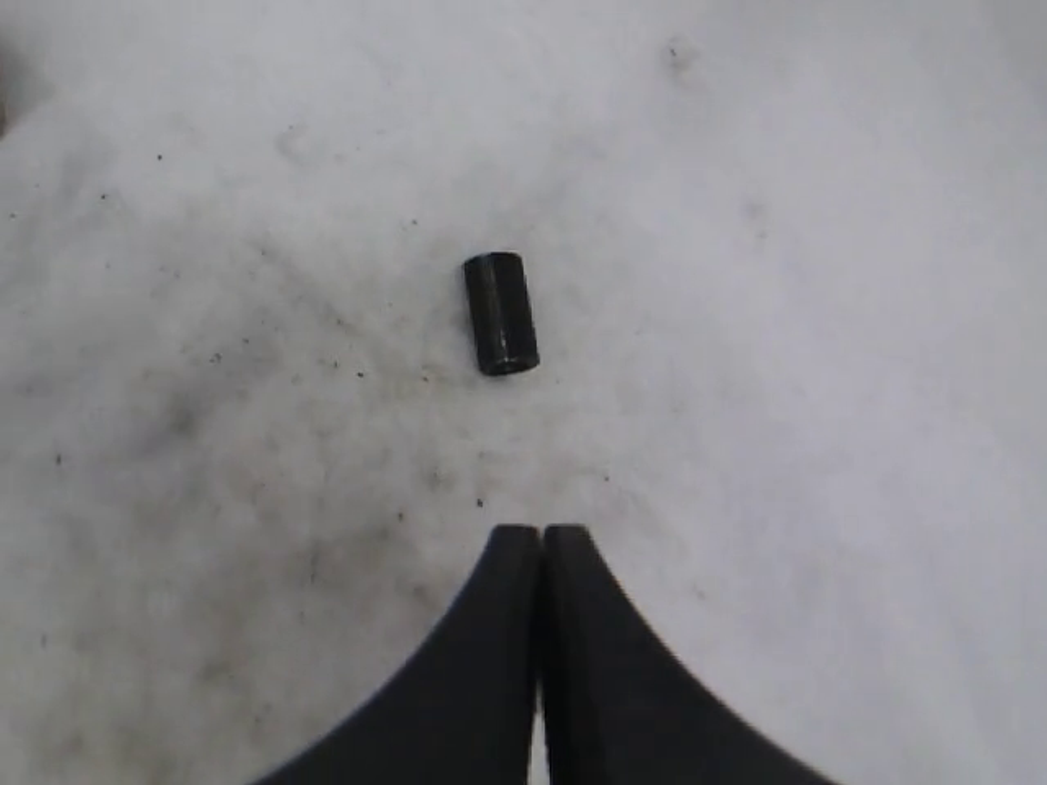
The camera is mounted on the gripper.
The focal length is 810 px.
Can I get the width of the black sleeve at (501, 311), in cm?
about 1.8 centimetres
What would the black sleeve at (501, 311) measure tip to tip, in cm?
about 3.5 centimetres
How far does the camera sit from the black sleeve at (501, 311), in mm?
about 222 millimetres
